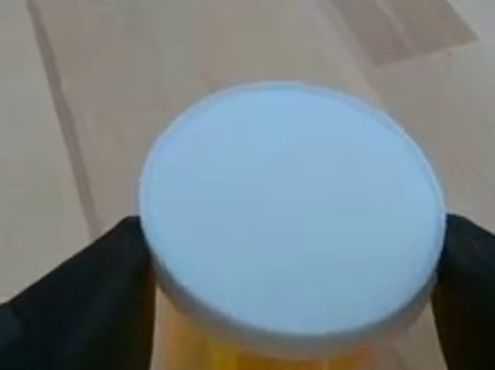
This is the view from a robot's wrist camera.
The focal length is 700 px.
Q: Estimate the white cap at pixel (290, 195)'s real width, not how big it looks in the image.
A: around 4.2 cm
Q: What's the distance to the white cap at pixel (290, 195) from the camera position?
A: around 9.8 cm
